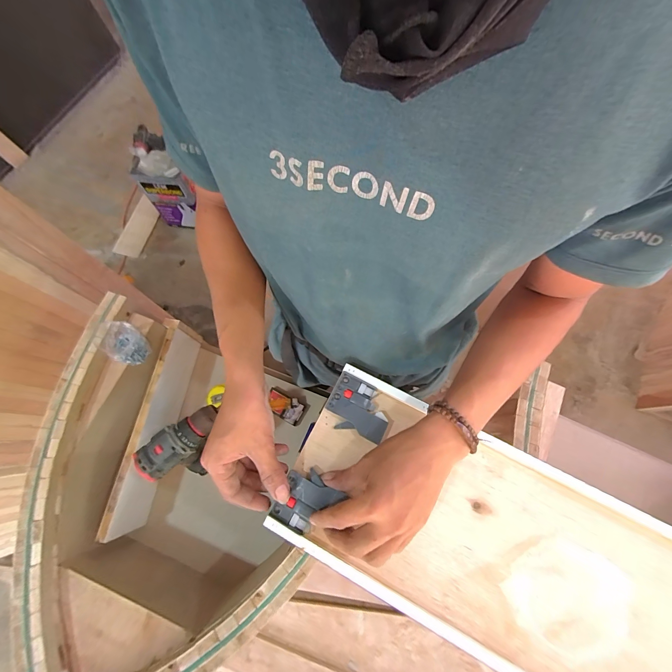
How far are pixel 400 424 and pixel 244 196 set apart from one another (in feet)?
0.957

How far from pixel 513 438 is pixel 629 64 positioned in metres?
0.525

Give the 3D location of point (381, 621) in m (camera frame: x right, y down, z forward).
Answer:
(0.178, 1.109, 1.191)

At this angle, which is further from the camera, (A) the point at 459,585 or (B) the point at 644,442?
(B) the point at 644,442

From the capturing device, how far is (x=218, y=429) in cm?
31.0

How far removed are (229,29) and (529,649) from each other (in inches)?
21.03

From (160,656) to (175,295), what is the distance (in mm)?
1520

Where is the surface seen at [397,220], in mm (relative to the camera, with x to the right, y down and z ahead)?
(42, -78, 209)

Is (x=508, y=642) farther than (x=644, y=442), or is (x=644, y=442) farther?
(x=644, y=442)

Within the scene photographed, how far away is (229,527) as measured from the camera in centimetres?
65.9

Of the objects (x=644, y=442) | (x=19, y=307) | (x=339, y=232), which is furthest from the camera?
(x=644, y=442)

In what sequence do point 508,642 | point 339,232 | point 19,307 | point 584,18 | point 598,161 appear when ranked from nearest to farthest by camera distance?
1. point 584,18
2. point 598,161
3. point 339,232
4. point 508,642
5. point 19,307

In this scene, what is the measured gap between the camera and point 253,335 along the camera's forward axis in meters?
0.348

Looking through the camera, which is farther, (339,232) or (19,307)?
(19,307)

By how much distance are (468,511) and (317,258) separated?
0.313 meters

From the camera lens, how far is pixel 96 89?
77.02 inches

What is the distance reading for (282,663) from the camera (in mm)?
1112

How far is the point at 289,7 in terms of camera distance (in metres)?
0.137

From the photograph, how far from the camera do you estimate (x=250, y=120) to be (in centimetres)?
18.5

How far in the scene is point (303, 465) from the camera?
35.3 centimetres

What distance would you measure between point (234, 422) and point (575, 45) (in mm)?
333

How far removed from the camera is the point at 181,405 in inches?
28.85

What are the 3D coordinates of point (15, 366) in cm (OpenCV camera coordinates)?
(-67.8, 6.5, 64.9)
